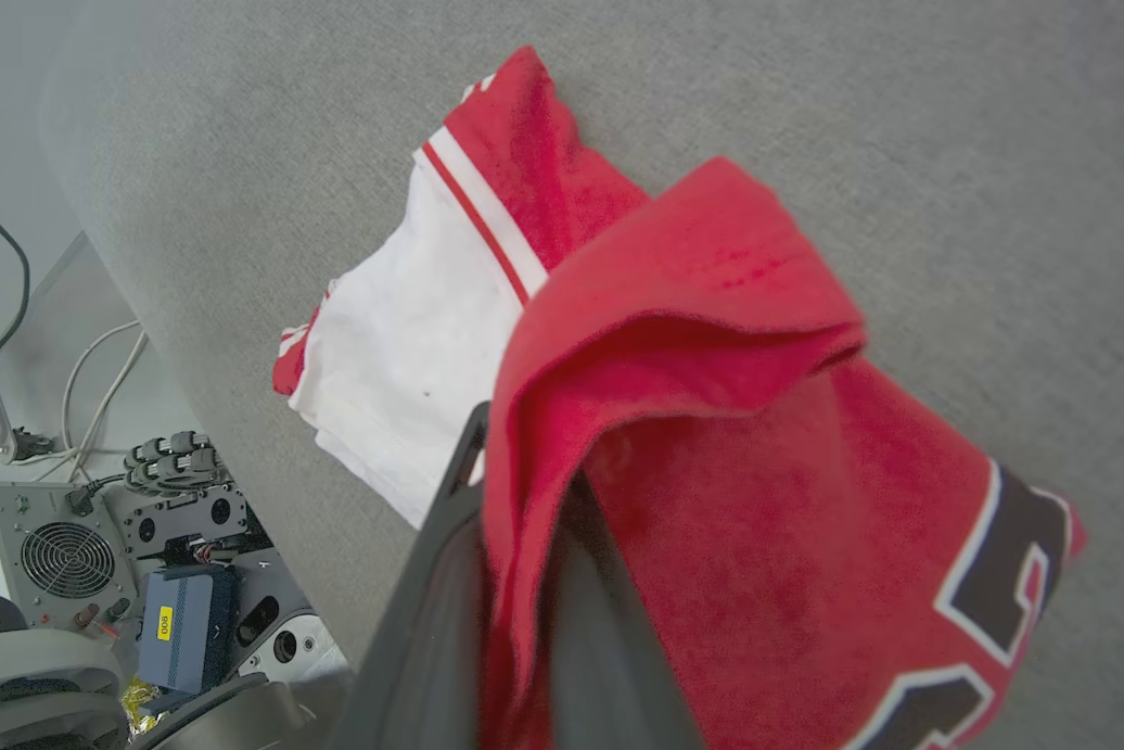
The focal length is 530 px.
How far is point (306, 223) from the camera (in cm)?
26.7
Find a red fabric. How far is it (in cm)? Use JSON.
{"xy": [791, 486], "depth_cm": 14.8}
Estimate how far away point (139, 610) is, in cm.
67.6
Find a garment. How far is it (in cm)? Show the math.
Pixel: (385, 370)
Edge pixels: (333, 454), (574, 122)
Size in pixels = √((574 − 333)² + (454 − 122)²) = 410 px
Real size ≈ 16.8 cm
Distance from the camera = focal length × real size ÷ size in pixels = 530 × 16.8 ÷ 410 = 21.7 cm
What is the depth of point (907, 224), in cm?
16.6
